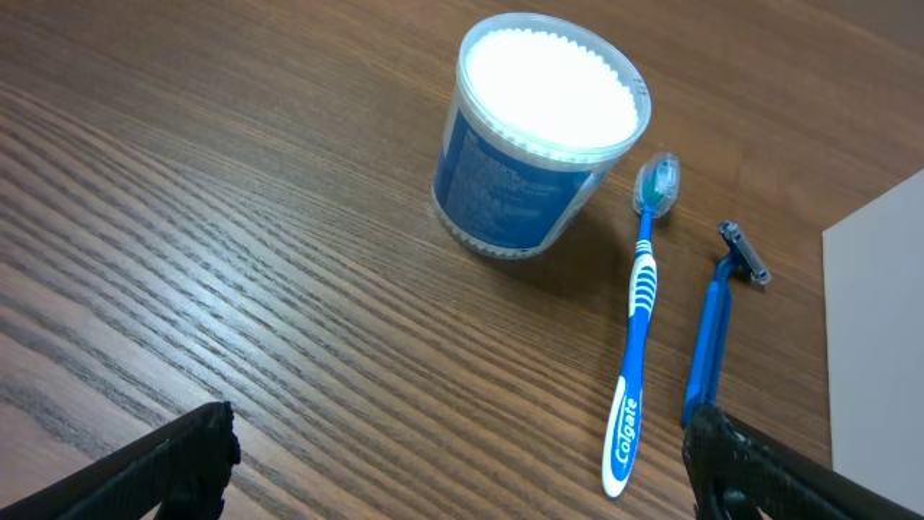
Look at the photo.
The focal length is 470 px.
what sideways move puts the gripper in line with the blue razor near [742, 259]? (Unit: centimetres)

15.4 cm to the right

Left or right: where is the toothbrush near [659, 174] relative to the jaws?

right

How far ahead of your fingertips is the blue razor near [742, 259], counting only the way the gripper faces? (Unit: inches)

about 6.3 in

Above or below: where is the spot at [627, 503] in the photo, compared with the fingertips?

below

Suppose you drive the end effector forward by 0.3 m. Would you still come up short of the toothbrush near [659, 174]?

no

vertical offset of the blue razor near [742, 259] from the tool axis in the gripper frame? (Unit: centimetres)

4.0 cm down

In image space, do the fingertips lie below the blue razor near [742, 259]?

yes

